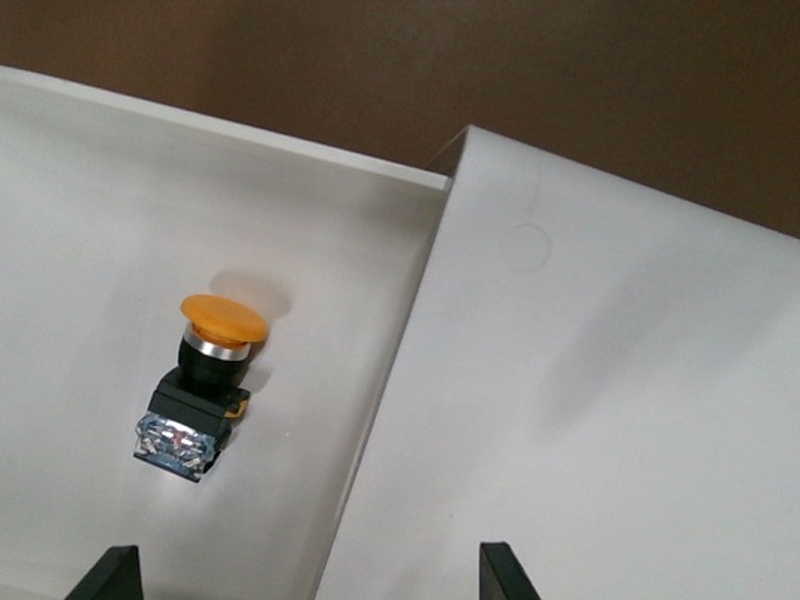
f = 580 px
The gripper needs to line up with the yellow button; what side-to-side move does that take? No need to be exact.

Left 4 centimetres

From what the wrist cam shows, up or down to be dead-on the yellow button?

Up

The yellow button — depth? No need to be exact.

~25 centimetres

